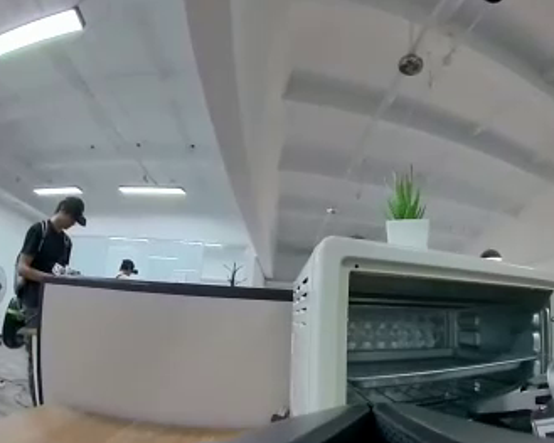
Operator: Where in the image can you see the white ribbed ceiling?
Robot: 344,53
Operator: What's farther from the viewpoint: the spot at 320,218 or the spot at 517,320?
Robot: the spot at 320,218
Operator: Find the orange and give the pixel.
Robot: no orange in this image
